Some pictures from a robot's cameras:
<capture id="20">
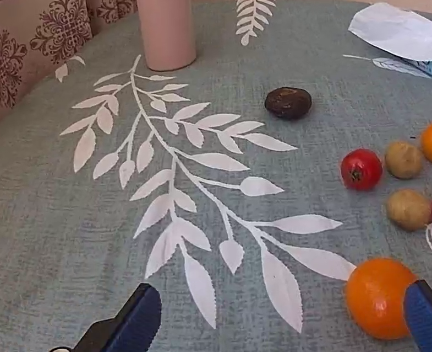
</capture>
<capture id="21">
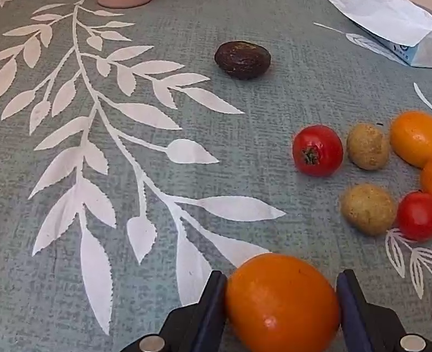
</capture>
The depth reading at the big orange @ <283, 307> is 9.7 centimetres.
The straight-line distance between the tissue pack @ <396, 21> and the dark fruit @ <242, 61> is 20.2 centimetres.
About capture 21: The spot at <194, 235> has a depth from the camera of 15.1 centimetres.
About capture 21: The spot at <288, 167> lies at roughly 18.8 centimetres from the camera.
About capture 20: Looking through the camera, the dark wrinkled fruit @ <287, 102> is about 27.6 centimetres away.
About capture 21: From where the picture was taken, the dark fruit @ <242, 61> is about 23.0 centimetres away.
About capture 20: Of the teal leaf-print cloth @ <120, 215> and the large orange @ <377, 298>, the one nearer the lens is the large orange.
